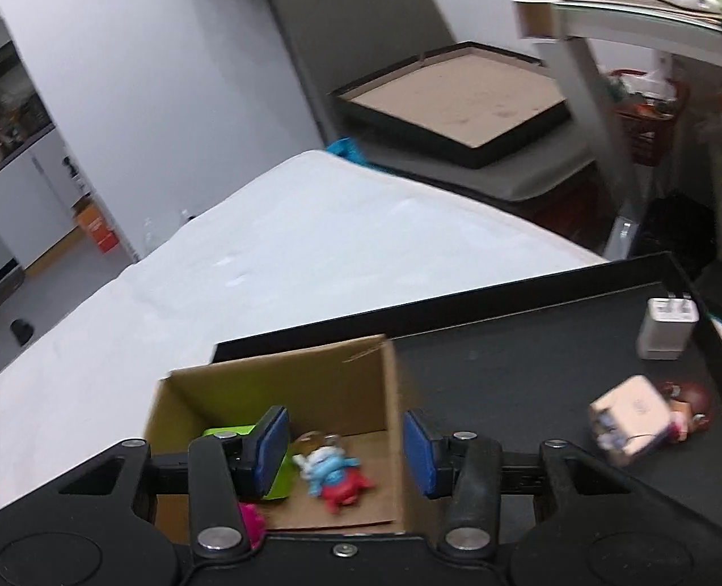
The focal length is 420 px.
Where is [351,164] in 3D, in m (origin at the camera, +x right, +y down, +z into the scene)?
(-0.014, -0.197, 0.625)

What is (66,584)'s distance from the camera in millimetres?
36

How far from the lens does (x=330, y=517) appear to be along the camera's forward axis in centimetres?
24.3

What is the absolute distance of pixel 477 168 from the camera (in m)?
0.555

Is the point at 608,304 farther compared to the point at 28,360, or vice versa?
the point at 28,360

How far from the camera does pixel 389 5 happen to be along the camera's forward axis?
0.774 metres

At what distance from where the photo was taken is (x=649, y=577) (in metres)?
0.038

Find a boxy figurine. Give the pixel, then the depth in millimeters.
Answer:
[633, 423], 200 millimeters

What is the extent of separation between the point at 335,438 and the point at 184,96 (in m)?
1.471

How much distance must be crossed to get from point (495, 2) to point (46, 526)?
3.312 feet

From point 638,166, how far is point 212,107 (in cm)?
140.6

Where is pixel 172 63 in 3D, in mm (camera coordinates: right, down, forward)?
(-662, -835, 1245)

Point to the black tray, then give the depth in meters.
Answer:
[531,371], 0.292 meters

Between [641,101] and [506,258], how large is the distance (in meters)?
0.437

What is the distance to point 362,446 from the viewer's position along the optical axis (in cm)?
27.7

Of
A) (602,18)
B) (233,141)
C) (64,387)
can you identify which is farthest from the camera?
(233,141)

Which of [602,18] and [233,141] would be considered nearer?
[602,18]

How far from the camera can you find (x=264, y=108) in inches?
60.41

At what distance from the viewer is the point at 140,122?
1276mm
